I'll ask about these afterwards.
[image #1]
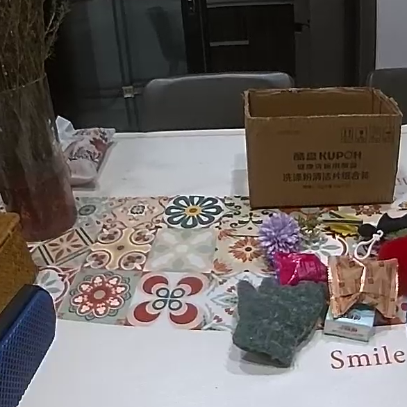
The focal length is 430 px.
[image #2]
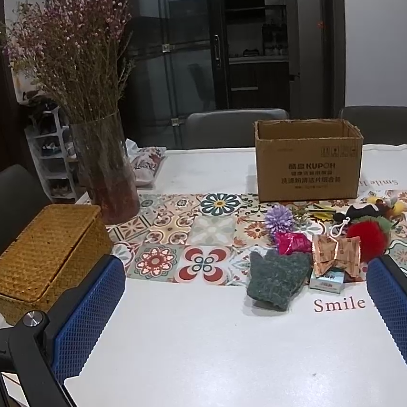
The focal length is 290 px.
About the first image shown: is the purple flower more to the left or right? Right
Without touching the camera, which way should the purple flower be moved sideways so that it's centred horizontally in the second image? Left
